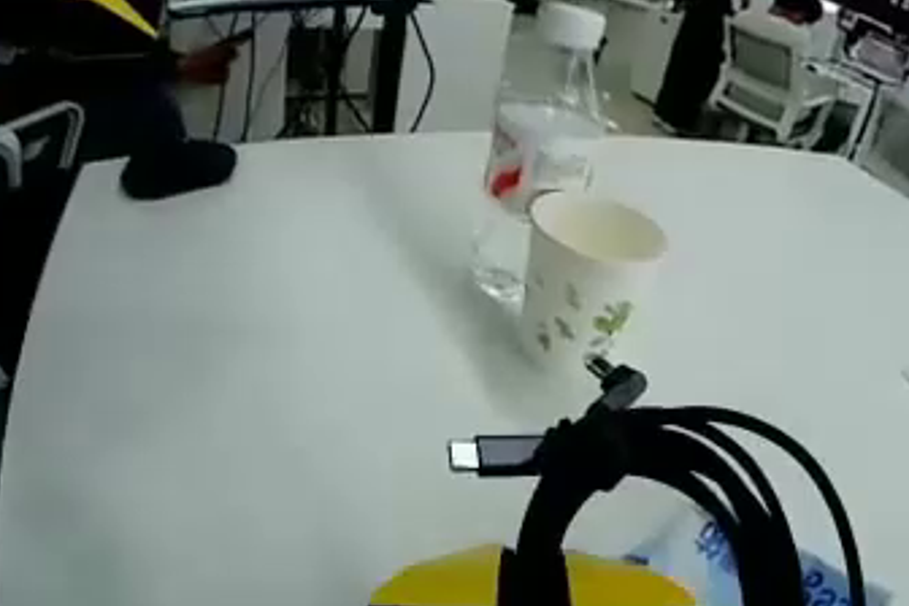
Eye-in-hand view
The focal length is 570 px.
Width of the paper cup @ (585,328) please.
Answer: Approx. 6.2 cm
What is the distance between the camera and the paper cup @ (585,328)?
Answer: Approx. 28.7 cm
